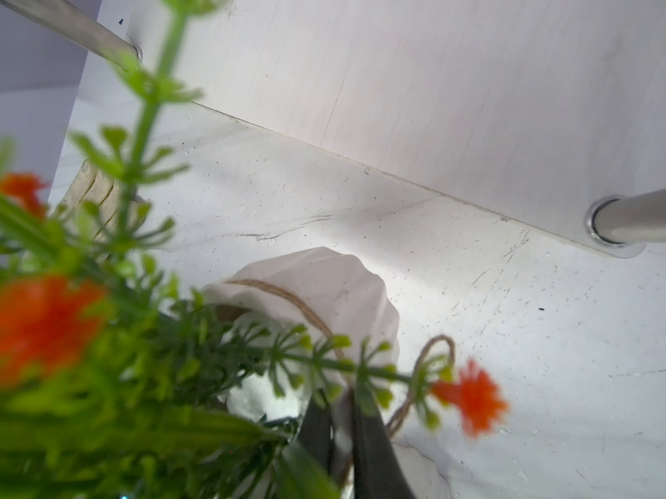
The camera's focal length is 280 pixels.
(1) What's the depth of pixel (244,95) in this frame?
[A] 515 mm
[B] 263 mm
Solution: B
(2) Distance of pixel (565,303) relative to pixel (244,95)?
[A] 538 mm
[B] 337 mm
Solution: B
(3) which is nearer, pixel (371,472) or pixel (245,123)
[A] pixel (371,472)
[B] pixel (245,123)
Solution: A
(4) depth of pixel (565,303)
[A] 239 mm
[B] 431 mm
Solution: A
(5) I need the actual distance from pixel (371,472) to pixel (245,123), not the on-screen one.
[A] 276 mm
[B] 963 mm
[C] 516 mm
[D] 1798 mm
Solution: A
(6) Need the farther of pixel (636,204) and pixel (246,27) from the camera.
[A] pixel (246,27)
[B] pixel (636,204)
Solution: A
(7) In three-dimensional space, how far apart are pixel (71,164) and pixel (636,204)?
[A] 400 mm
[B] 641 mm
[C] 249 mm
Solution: B
